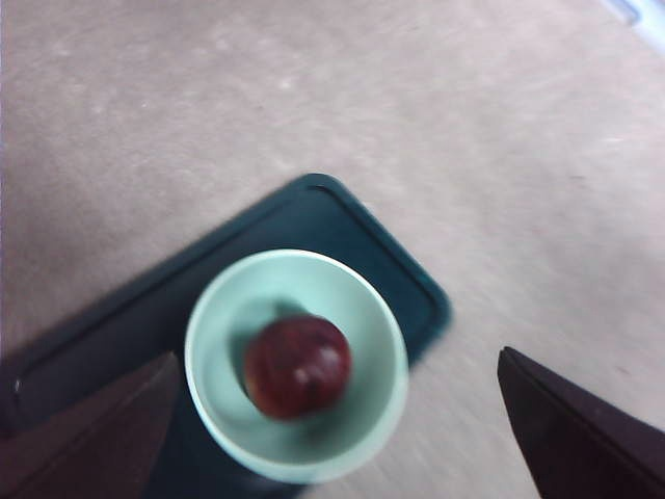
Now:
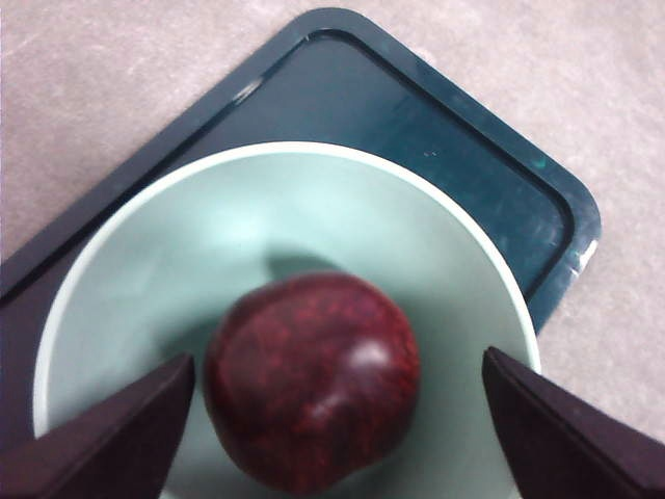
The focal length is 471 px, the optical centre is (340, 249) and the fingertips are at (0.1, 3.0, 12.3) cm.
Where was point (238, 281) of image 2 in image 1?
[257, 315]
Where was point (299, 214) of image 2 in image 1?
[297, 286]
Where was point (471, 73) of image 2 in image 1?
[395, 221]
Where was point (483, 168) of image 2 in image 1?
[394, 276]
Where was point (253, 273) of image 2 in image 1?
[265, 312]
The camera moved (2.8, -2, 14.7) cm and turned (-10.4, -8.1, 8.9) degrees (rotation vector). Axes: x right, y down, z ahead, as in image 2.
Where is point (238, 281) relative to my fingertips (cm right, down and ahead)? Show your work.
Same point in image 1: (257, 315)
Lens distortion: small
Without the rotation = (257, 315) rotated by (10.4, 8.1, -8.9) degrees = (329, 236)
Shift in x = 329 - 238 = 91 px
Pixels from centre = 329 - 340 = -11 px
Depth = (focal length × move right - pixels from centre × move ahead) / shift = (471 × 2.8 - (-11) × 14.7) / 91 = (1318.8 - (-161.7)) / 91 = 1480.5 / 91 = 16.3 cm
Right of the camera = (x - centre x) × depth / focal length = (238 - 340) × 16.3 / 471 = -3.5 cm
Down from the camera = (y - centre y) × depth / focal length = (281 - 249) × 16.3 / 471 = 1.1 cm
Offset = (right, down, depth) - fingertips = (-3.5, 1.1, 16.3) - (0.1, 3.0, 12.3) = (-3.6, -1.9, 4.0) cm
Between the fingers? no
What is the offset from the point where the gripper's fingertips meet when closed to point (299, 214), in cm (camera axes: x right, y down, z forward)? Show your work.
Same point in image 1: (297, 286)
Lens distortion: small
Without the rotation = (297, 286) rotated by (10.4, 8.1, -8.9) degrees = (363, 202)
Shift in x = 363 - 299 = 64 px
Pixels from centre = 363 - 340 = 23 px
Depth = (focal length × move right - pixels from centre × move ahead) / shift = (471 × 2.8 - 23 × 14.7) / 64 = (1318.8 - 338.1) / 64 = 980.7 / 64 = 15.3 cm
Right of the camera = (x - centre x) × depth / focal length = (299 - 340) × 15.3 / 471 = -1.3 cm
Down from the camera = (y - centre y) × depth / focal length = (214 - 249) × 15.3 / 471 = -1.1 cm
Offset = (right, down, depth) - fingertips = (-1.3, -1.1, 15.3) - (0.1, 3.0, 12.3) = (-1.4, -4.1, 3.0) cm
Between the fingers? no
